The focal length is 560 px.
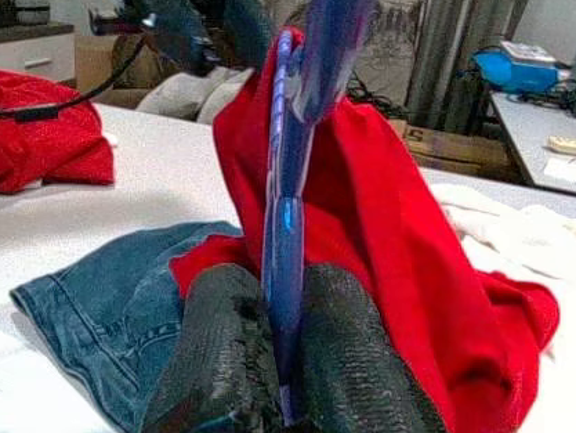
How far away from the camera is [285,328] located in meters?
0.078

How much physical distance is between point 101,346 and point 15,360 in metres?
0.058

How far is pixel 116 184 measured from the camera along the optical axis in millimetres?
660

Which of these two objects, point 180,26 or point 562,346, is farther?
point 562,346

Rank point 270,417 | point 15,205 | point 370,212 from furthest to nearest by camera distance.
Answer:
point 15,205
point 370,212
point 270,417

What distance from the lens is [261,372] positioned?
64mm

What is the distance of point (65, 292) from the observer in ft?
1.344

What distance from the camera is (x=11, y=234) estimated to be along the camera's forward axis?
513 millimetres

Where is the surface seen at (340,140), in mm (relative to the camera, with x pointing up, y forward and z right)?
(32, 244, 21)

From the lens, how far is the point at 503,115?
1.304 m

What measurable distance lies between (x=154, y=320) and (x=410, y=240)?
0.171 m

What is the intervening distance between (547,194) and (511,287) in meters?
0.564

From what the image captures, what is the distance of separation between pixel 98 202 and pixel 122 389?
1.019 ft

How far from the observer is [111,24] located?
0.933 ft

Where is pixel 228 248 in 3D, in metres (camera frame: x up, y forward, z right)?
(-0.020, 0.343, -0.038)

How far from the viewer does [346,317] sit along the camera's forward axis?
7.3 centimetres

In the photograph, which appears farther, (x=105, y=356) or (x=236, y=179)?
(x=105, y=356)
